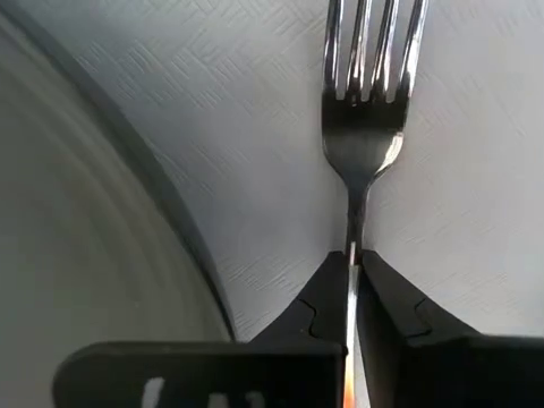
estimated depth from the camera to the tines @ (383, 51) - 83 millimetres
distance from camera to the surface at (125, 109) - 99 millimetres
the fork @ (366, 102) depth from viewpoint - 87 millimetres
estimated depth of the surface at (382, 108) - 87 millimetres
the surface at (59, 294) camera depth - 128 millimetres
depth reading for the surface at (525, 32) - 79 millimetres
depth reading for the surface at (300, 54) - 89 millimetres
